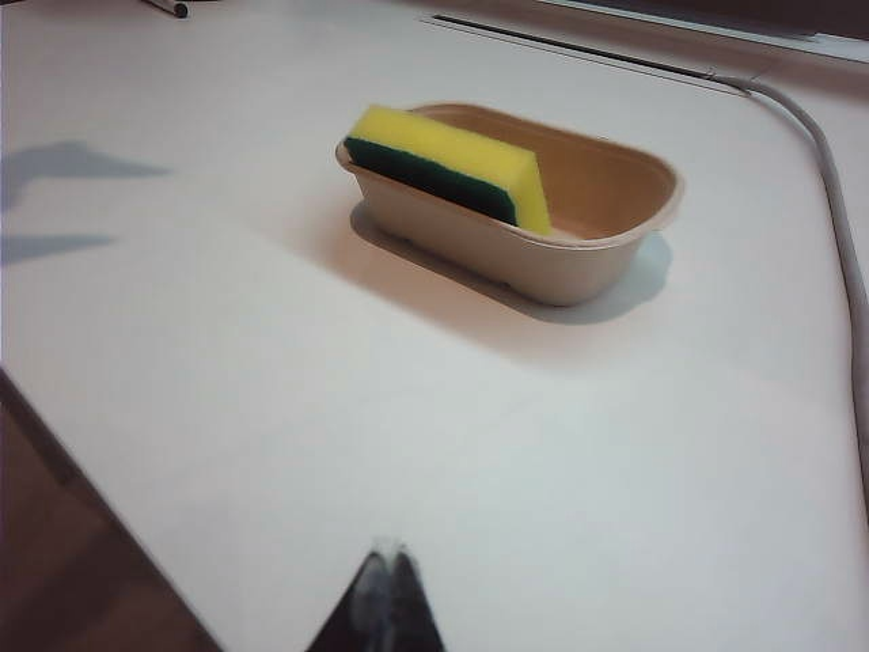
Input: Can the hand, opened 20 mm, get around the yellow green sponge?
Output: no
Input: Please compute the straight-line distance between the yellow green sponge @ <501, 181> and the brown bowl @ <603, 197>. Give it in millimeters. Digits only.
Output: 101
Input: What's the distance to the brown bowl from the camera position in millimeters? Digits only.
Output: 364
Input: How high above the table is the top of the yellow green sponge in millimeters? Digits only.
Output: 67
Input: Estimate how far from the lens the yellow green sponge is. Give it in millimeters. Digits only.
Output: 289
